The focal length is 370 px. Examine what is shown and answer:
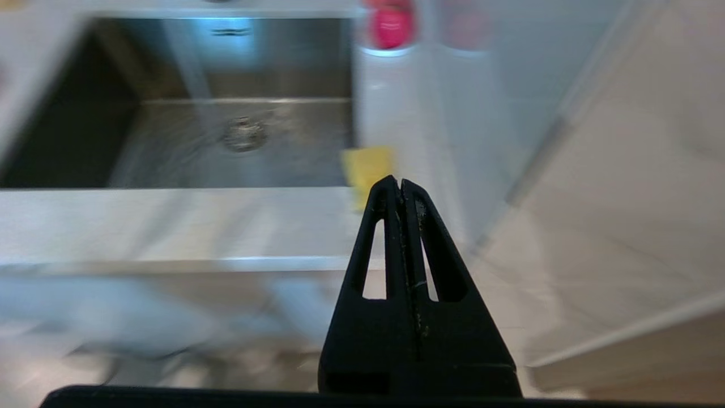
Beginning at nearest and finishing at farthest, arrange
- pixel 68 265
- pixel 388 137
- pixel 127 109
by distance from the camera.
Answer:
pixel 68 265, pixel 388 137, pixel 127 109

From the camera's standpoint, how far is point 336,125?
85.5 cm

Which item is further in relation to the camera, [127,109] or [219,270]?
[127,109]

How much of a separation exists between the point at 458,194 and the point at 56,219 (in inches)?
20.43

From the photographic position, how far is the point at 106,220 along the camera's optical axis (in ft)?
1.526

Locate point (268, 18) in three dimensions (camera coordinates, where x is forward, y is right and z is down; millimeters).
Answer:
(711, -192, -372)

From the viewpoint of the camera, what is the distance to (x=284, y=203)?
495 millimetres

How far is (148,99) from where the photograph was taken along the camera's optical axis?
83.1 cm

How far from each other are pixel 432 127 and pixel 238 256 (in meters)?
0.342

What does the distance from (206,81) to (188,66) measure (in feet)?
0.156

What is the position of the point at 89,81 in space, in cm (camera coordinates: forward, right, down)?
(67.3, -51.8, -23.8)

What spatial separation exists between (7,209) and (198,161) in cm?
34.9

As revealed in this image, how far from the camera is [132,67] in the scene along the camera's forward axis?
0.772m

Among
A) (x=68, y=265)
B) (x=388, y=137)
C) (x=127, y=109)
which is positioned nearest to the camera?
(x=68, y=265)

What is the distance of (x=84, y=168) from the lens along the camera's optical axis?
0.665m

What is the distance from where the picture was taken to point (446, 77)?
0.579 m

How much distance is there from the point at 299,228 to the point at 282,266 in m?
0.055

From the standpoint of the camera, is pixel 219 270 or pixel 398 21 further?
pixel 398 21

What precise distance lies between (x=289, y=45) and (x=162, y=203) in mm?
439

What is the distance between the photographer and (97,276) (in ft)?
1.459

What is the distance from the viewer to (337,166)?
0.791m

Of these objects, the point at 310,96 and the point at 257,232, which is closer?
the point at 257,232

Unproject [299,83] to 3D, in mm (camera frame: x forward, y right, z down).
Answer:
(820, -150, -280)
